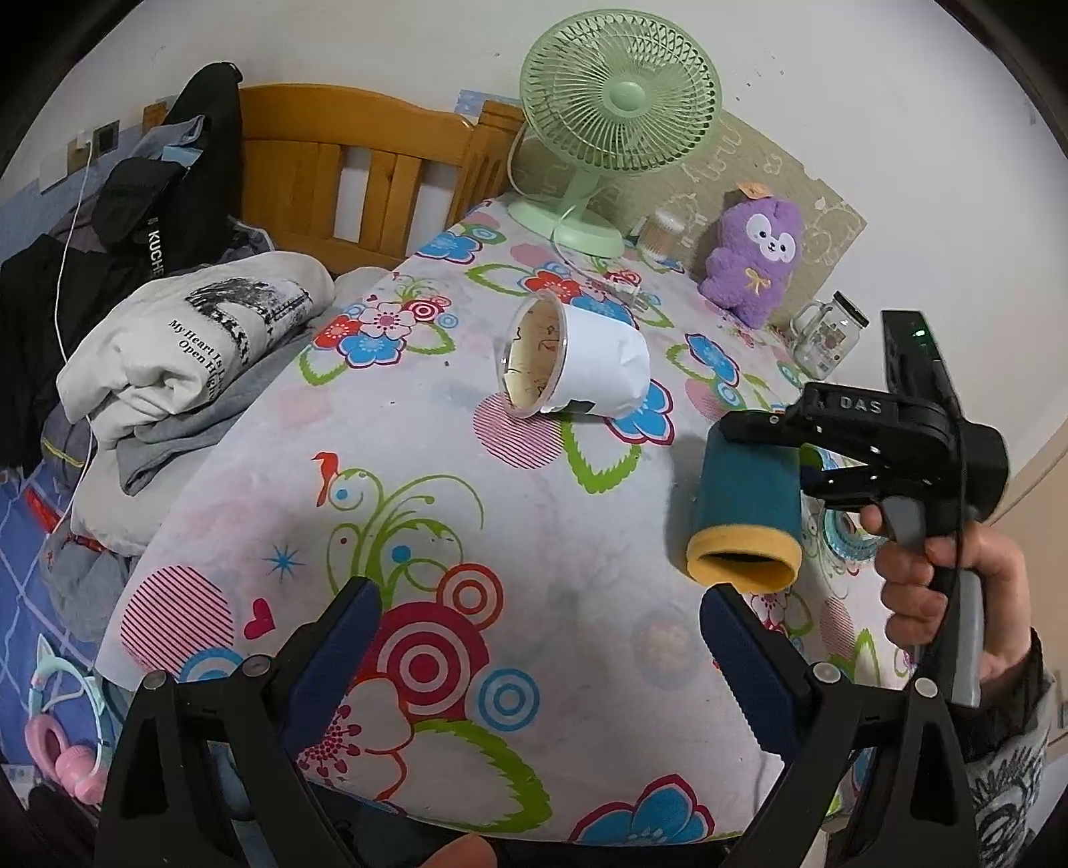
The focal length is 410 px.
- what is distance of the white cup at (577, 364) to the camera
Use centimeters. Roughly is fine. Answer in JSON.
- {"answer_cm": 21}
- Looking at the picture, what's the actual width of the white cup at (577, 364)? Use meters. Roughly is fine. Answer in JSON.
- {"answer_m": 0.06}
